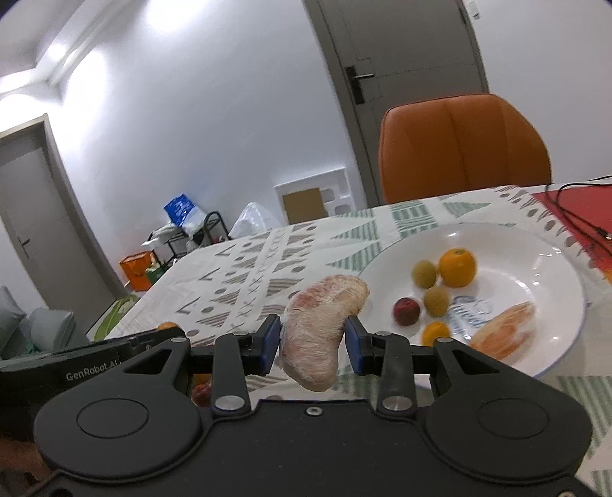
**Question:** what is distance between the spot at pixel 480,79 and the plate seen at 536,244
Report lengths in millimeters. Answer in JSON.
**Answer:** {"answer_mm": 1546}

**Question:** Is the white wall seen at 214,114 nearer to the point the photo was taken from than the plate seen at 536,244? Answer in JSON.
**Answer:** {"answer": false}

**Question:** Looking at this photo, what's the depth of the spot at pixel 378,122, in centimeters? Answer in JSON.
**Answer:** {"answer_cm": 145}

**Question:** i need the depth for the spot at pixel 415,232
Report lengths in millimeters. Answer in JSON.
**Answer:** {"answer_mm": 362}

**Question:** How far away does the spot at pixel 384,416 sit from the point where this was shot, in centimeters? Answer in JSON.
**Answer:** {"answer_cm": 5}

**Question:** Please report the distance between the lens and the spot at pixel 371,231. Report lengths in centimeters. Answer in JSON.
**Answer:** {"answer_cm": 41}

